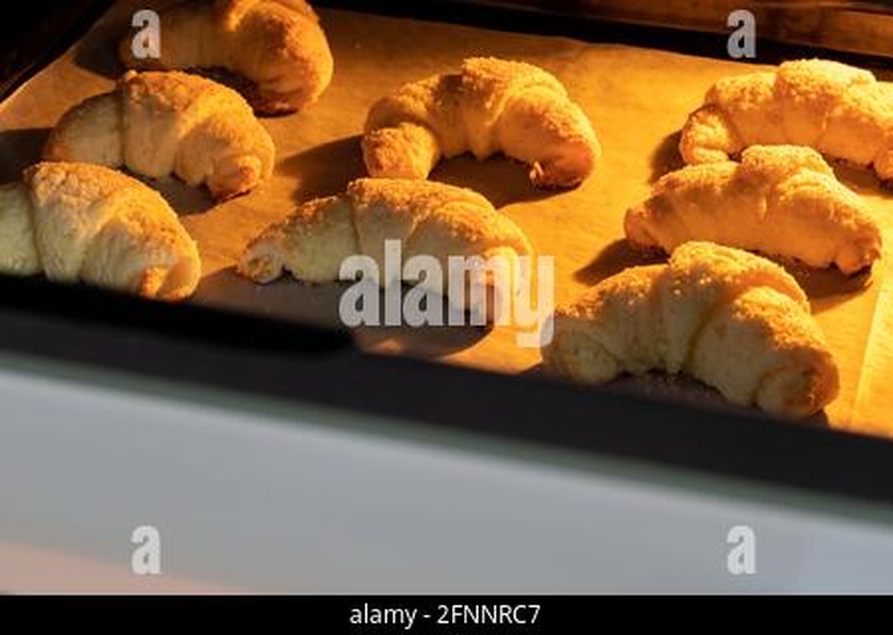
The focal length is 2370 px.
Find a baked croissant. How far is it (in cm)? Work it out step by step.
Position in the image: (701, 330)
Opposite edges: (556, 312), (826, 346)
Size in the image = √((826 − 556)² + (346 − 312)²) = 272 px
Actual size ≈ 10.0 cm
Distance from the camera = focal length × actual size ÷ size in the image = 2370 × 10.0 ÷ 272 = 87.1 cm
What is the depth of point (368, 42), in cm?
106.4
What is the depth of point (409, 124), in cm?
98.3
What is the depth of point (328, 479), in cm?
72.8
